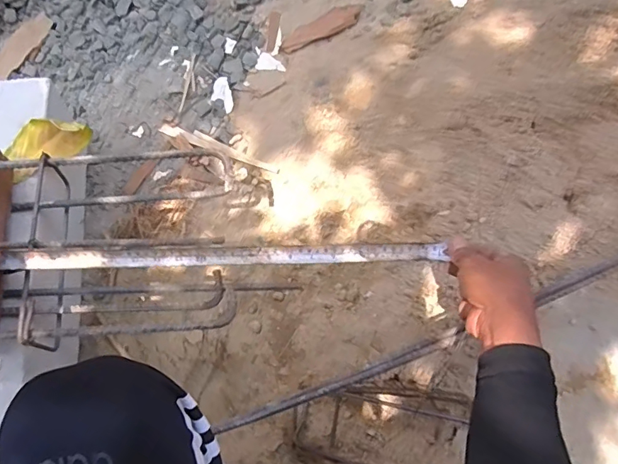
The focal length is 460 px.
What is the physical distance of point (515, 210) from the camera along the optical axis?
0.716 m

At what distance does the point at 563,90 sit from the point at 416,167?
8.93 inches

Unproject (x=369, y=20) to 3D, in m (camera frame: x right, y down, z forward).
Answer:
(0.108, -0.401, 0.916)

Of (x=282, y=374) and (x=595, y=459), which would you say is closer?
(x=595, y=459)

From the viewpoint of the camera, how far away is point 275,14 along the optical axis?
0.939m

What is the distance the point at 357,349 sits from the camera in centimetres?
72.0

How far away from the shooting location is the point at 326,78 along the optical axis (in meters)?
0.906

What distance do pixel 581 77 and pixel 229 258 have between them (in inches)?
22.85

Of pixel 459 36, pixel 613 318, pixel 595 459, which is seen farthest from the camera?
pixel 459 36

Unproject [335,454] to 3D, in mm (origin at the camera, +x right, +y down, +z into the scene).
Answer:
(34, 315, 660)

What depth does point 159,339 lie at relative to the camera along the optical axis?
0.726 meters

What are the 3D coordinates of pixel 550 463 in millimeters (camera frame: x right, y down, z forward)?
(171, 168, 362)

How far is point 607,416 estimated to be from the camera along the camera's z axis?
0.570 metres

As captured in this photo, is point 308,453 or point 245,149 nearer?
point 308,453

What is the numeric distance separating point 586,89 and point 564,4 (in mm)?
162

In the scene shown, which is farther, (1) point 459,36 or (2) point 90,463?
(1) point 459,36

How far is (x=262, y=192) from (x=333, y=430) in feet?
1.327

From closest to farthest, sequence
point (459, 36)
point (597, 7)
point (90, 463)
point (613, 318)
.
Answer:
point (90, 463) → point (613, 318) → point (597, 7) → point (459, 36)

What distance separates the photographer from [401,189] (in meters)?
0.820

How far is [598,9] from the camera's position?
76.2 cm

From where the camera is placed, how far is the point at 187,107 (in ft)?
2.892

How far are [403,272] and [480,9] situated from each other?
48.4 centimetres

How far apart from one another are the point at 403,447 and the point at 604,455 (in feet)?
0.712
